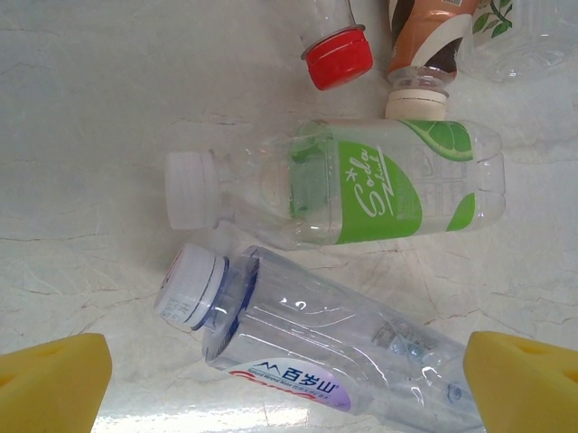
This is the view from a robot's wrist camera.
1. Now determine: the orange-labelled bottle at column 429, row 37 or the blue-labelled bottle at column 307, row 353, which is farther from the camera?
The orange-labelled bottle
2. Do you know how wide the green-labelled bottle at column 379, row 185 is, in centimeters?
5.1 centimeters
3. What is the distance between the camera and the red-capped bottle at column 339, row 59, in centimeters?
16.0 centimeters
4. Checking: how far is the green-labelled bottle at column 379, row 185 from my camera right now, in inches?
5.8 inches
